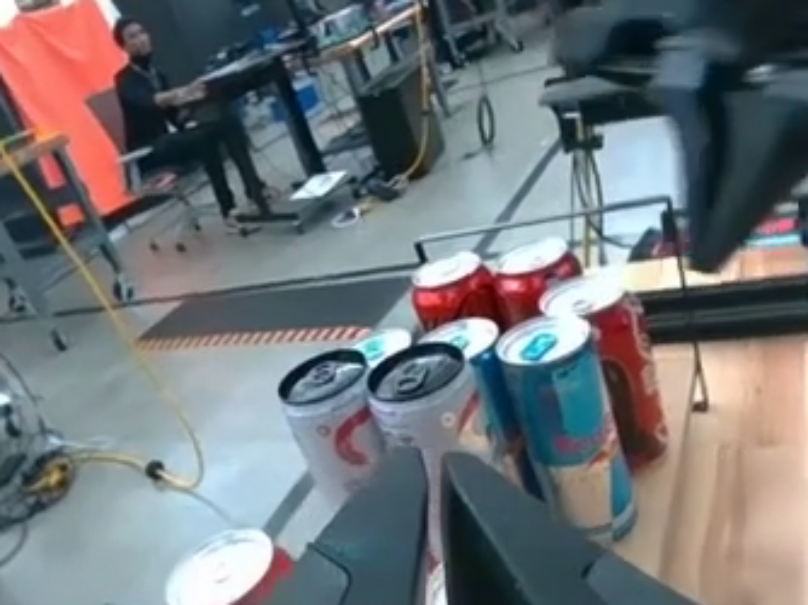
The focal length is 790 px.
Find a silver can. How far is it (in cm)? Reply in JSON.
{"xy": [322, 395], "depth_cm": 43.1}
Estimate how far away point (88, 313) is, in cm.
451.5
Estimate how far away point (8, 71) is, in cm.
490.4
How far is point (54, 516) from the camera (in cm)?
264.5
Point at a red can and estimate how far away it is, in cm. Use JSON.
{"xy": [453, 279], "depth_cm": 58.5}
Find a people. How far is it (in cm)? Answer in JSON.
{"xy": [185, 136], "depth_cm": 453.4}
